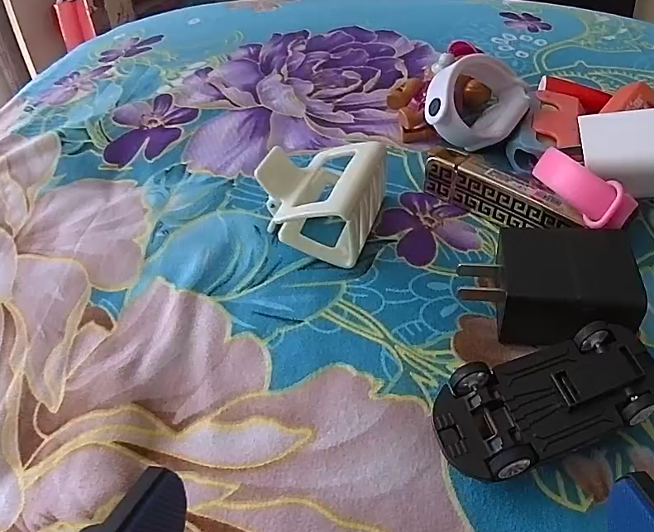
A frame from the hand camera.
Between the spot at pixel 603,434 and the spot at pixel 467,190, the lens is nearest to the spot at pixel 603,434.
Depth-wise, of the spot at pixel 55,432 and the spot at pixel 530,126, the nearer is the spot at pixel 55,432.
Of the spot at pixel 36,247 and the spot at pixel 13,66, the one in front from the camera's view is the spot at pixel 36,247.
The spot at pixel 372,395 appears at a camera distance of 6.4 inches.
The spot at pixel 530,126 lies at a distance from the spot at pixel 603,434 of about 7.0 inches.
